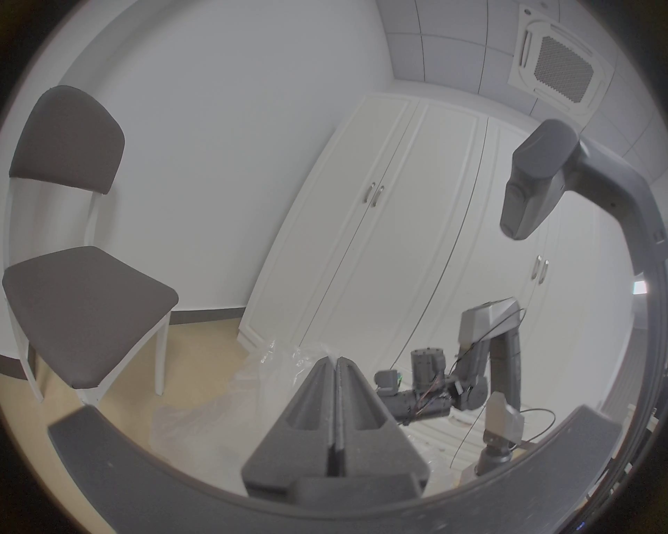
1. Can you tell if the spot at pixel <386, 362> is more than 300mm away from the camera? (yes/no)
yes
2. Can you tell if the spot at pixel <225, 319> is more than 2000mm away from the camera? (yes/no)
no
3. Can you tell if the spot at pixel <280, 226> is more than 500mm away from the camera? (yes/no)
yes
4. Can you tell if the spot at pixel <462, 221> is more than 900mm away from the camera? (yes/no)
no
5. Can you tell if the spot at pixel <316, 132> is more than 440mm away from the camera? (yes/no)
yes
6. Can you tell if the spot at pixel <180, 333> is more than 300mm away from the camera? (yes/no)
yes
